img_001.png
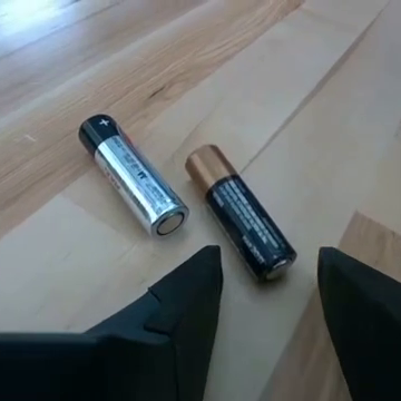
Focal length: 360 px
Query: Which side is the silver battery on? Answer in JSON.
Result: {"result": "left"}
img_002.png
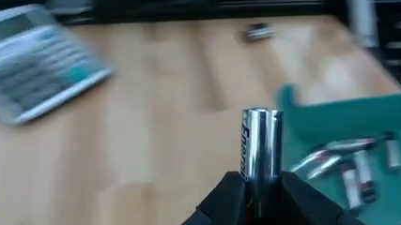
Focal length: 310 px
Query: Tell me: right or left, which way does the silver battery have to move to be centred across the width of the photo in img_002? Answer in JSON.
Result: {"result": "left"}
